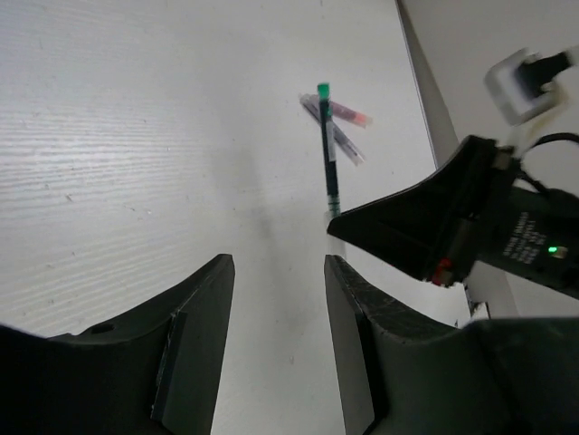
How far would my fingertips travel in a straight line to get to the pen @ column 330, row 177? -> 0.153 metres
